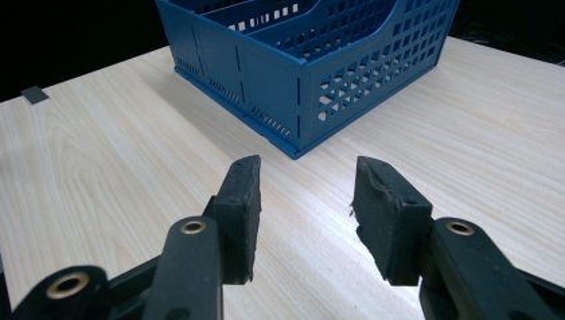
[request] Please verify whether the lens is less than 30 cm from the spot at (366, 256).
[reply] Yes.
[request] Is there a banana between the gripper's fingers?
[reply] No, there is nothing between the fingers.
[request] Say the depth of the spot at (70, 226). No need to be exact. Tell me briefly.
[reply] Roughly 23 cm.
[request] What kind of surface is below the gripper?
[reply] A light wood-grain tabletop
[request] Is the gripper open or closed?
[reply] It is open
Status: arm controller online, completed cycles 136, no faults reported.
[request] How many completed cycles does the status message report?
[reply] 136 cycles
[request] Please tell me the depth of the spot at (127, 81) as seen from the camera. No need to be exact. Tell me briefly.
[reply] 40 cm or so.
[request] Tell which is farther away: the spot located at (307, 73) or the spot at (346, 73). Tell me briefly.
[reply] The spot at (346, 73).
